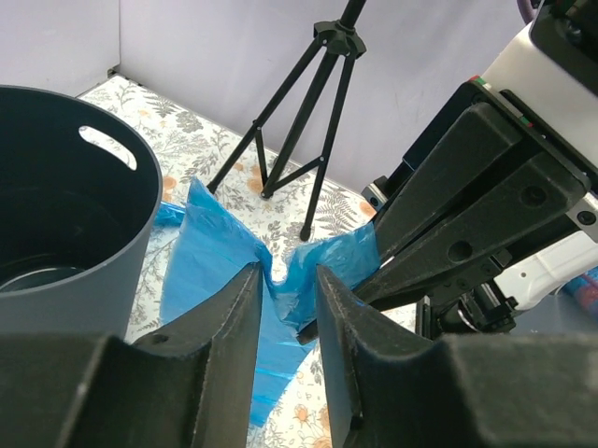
> Which lies at a shorter distance from the camera: the surface at (174, 227) or the surface at (594, 317)?
the surface at (174, 227)
> Compute the depth of the surface at (150, 288) in camera coordinates. Roughly is fine.
48 centimetres
> what is distance of the surface at (59, 203) to the camera
Roughly is fine.
38 centimetres
> Which of these is closer to the viewer: the surface at (106, 63) or the surface at (372, 344)?
the surface at (372, 344)
> Let me know the depth of the surface at (260, 234). Roughly is fine.
61 centimetres
